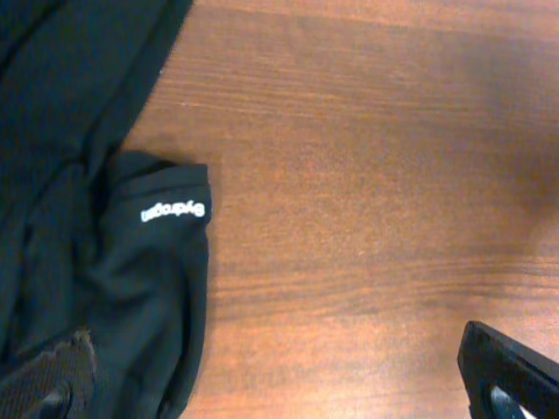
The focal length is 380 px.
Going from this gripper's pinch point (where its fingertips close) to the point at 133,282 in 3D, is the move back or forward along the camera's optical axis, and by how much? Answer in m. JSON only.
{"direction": "forward", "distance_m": 0.159}

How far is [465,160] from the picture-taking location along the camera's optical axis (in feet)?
1.161

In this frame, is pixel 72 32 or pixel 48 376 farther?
pixel 72 32

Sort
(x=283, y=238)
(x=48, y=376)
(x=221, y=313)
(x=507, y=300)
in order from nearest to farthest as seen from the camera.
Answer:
1. (x=48, y=376)
2. (x=221, y=313)
3. (x=283, y=238)
4. (x=507, y=300)

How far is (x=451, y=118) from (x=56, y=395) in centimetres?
37.6

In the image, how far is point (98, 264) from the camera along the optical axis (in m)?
0.248

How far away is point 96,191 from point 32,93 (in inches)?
3.33

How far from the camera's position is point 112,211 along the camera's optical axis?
257 mm

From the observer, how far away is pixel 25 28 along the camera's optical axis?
278 millimetres

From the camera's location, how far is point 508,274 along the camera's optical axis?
1.097 ft

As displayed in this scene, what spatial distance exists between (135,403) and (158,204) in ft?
0.440

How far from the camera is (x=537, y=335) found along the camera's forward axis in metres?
0.325

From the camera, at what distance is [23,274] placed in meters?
0.241

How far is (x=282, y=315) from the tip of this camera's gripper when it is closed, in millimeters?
200

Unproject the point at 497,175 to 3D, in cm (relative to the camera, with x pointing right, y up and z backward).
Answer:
(20.7, 3.3, -35.7)

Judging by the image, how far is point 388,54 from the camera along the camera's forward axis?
0.366 meters

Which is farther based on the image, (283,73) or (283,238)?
(283,73)

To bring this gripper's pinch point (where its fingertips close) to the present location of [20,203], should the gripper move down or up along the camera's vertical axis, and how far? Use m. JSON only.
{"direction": "up", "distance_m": 0.038}

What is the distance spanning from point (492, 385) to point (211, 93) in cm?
29.5

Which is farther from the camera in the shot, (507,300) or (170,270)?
(507,300)

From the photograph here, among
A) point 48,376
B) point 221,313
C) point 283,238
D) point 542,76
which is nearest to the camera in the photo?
point 48,376

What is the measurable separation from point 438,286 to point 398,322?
4.8cm

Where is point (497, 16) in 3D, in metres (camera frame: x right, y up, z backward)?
(0.236, 0.208, -0.405)

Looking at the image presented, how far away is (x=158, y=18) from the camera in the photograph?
0.314 meters

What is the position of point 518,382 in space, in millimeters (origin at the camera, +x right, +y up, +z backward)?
(46, -34, -73)

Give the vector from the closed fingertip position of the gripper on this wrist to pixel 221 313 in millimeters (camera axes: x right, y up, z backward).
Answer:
(-42, -44, -186)

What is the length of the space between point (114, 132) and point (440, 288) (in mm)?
292
